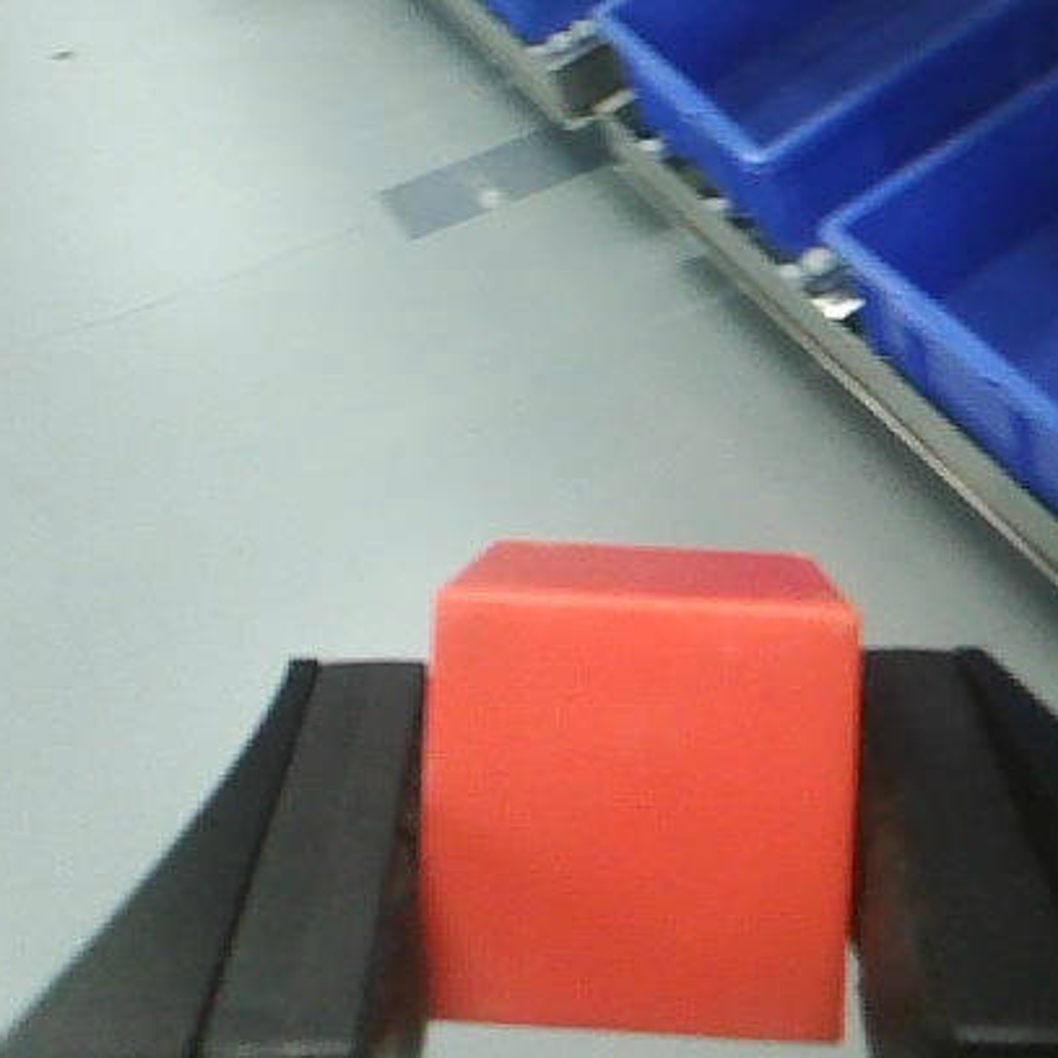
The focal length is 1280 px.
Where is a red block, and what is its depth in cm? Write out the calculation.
Location: (643, 710)
Edges: (425, 777), (853, 801)
Span in pixels = √((853 − 425)² + (801 − 777)²) = 429 px
Actual span ≈ 3.5 cm
Distance = focal length × actual span ÷ span in pixels = 1280 × 3.5 ÷ 429 = 10.4 cm
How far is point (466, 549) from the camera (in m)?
1.439
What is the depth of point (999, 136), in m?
1.194
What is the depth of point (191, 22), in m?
2.317
